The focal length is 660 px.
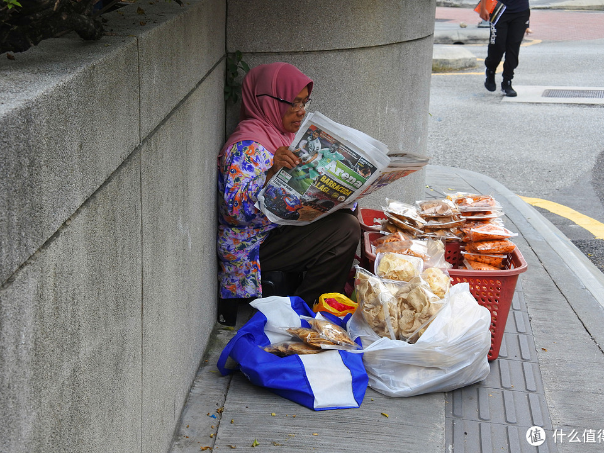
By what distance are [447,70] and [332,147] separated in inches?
419

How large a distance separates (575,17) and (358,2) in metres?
18.7

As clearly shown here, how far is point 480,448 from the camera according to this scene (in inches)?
98.4

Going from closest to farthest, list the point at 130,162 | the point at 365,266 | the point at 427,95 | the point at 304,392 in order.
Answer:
the point at 130,162 → the point at 304,392 → the point at 365,266 → the point at 427,95

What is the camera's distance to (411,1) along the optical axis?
12.9 ft

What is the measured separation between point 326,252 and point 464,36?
46.7ft

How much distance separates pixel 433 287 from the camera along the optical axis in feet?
9.48

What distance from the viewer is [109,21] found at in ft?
6.48

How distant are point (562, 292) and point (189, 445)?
2.55m

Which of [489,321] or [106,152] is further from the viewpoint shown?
[489,321]

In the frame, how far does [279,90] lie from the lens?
3233mm

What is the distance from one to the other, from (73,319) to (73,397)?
0.17 meters

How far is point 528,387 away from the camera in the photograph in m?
2.93

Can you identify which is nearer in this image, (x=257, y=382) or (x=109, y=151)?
(x=109, y=151)

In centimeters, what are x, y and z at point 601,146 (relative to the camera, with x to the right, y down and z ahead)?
(352, -94, 779)

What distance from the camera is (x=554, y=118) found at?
889 cm

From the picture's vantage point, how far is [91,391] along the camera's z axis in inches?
58.1

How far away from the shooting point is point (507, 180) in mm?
6771

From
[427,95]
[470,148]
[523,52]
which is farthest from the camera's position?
[523,52]

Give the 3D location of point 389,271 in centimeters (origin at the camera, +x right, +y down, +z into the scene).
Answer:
(40, 20, 299)

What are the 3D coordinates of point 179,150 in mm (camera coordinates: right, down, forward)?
(-425, -265, 2278)

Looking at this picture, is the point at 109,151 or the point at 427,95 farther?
the point at 427,95

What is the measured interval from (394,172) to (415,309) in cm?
60
